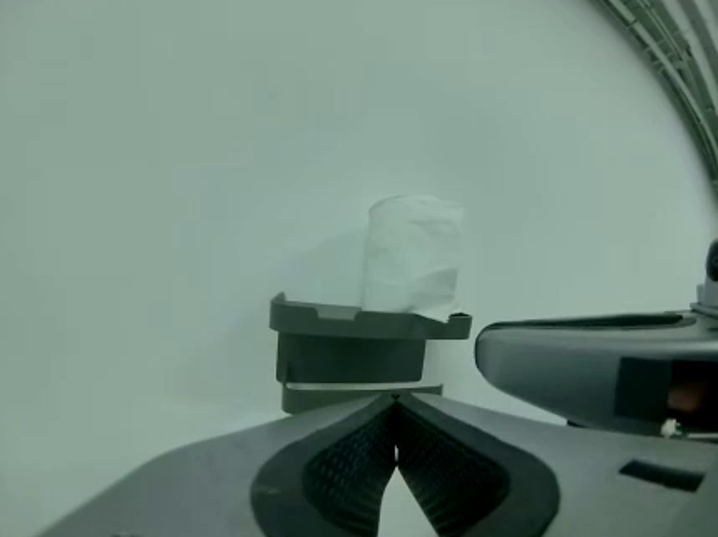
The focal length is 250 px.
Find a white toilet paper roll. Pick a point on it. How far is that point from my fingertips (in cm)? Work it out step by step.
Where the fingertips would meet: at (406, 389), depth ≈ 11.0 cm
White toilet paper roll: at (415, 231), depth ≈ 19.0 cm
Forward = object depth - fingertip depth = 19.0 - 11.0 = 8.0 cm
Right of the fingertips ≈ 1.2 cm
Down from the fingertips ≈ -8.5 cm
Total distance = √(forward² + right² + down²) = √(8.0² + 1.2² + (-8.5)²) = 11.7 cm
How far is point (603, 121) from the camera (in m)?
0.43
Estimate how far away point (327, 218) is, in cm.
25.7
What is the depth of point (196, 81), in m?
0.21
